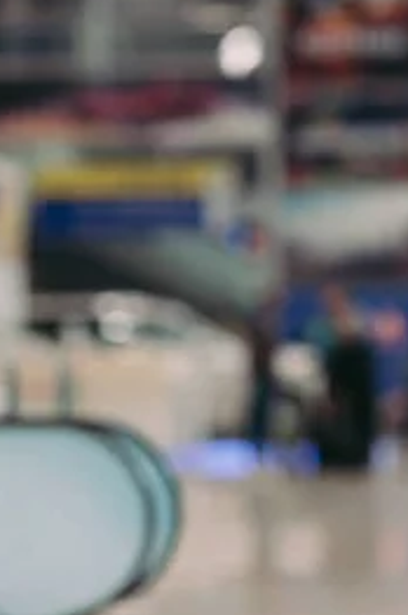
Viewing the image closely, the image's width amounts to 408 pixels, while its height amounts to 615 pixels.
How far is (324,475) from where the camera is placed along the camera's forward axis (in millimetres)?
26407

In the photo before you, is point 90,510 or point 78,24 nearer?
point 90,510

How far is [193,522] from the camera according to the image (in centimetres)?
2022

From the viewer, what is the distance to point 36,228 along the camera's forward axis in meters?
41.1

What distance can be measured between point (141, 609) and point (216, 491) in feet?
31.3

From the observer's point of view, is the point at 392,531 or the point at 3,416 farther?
the point at 392,531

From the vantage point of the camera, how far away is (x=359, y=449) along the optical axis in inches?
1074

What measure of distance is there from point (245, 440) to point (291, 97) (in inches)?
304

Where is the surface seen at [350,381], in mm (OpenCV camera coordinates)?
(1187, 598, 27694)

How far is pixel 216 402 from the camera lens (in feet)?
110

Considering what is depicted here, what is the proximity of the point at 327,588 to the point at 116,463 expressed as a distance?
148 inches

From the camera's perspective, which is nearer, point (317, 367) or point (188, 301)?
point (317, 367)

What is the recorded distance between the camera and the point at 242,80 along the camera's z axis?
136ft

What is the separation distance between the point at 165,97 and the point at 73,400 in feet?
87.8

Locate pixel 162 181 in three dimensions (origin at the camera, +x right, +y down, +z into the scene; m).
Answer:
(-0.49, -1.49, 40.56)

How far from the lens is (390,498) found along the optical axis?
2363 cm

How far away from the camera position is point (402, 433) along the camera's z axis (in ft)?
115

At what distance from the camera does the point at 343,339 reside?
27973mm

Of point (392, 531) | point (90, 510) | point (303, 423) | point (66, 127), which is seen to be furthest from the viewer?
point (66, 127)

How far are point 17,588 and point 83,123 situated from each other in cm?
3024

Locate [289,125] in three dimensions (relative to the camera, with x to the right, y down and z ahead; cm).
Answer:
(97, -206, 3881)

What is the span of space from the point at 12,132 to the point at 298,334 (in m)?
6.16

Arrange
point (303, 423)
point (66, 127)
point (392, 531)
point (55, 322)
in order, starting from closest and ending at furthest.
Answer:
point (392, 531) → point (303, 423) → point (55, 322) → point (66, 127)
